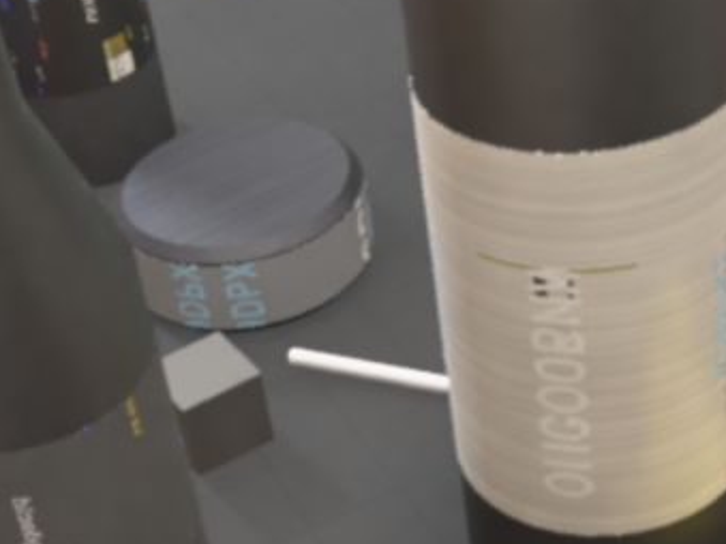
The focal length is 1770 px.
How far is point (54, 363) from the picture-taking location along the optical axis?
35.7 cm

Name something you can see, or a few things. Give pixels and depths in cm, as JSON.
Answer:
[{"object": "bottle", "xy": [16, 350], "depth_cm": 35.2}, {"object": "cube", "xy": [217, 403], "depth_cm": 51.6}, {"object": "can", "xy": [247, 223], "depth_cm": 56.8}]

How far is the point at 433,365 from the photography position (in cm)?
55.4

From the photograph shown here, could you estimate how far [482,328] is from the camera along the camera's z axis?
40.6 centimetres

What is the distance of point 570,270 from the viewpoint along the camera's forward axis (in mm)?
383

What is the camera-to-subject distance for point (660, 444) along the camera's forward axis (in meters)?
0.414

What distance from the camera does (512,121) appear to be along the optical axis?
1.197ft

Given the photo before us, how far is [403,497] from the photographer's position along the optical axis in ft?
1.662

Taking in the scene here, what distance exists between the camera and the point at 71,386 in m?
0.362
